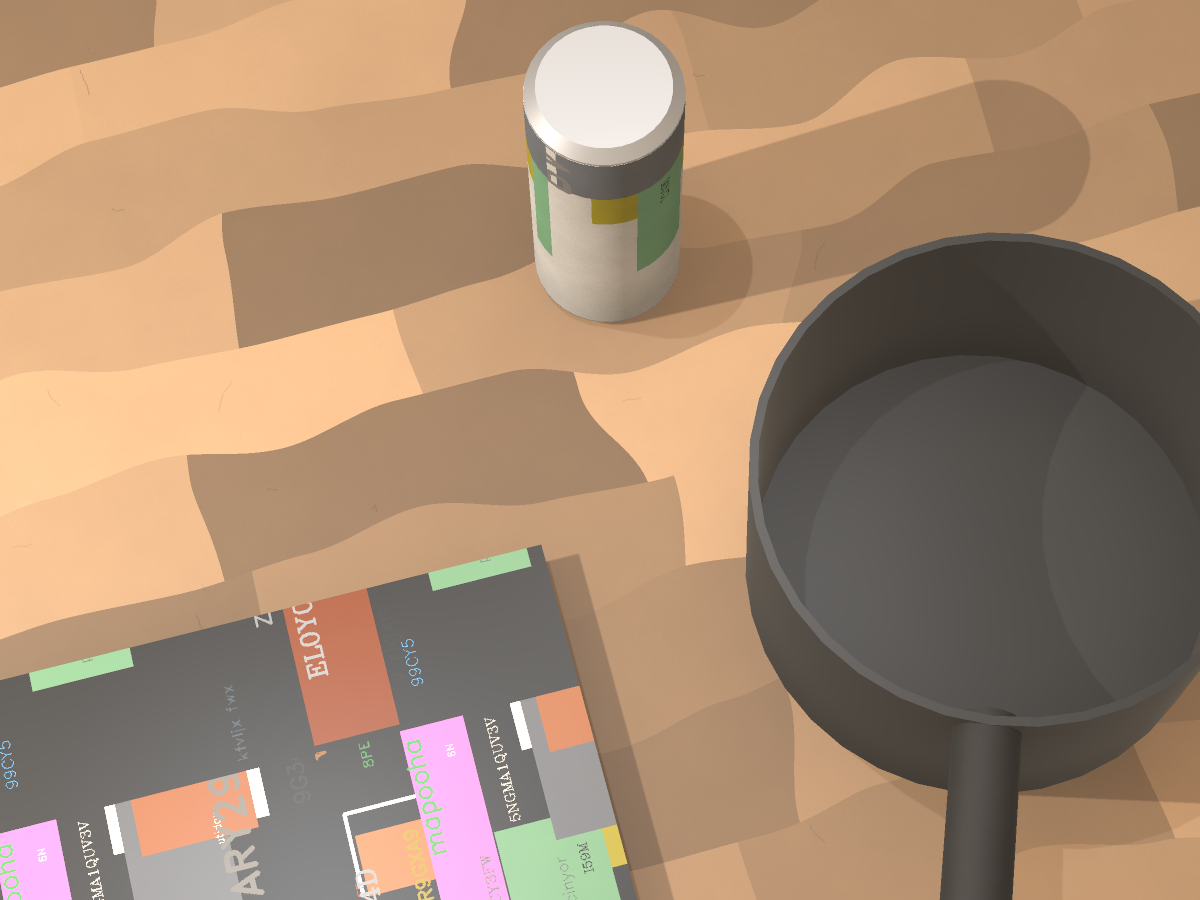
Please report the distance between the lens and the can @ column 605, row 168.
A) 431 mm B) 910 mm C) 1921 mm D) 204 mm
B
depth from camera for the pot @ column 982, row 522
A) 996 mm B) 563 mm C) 1761 mm
A
Depth reading at pixel column 108, row 285?
A) 642 mm B) 1038 mm
B
what depth is pixel column 601, row 296 at
A) 1004 mm B) 1711 mm
A
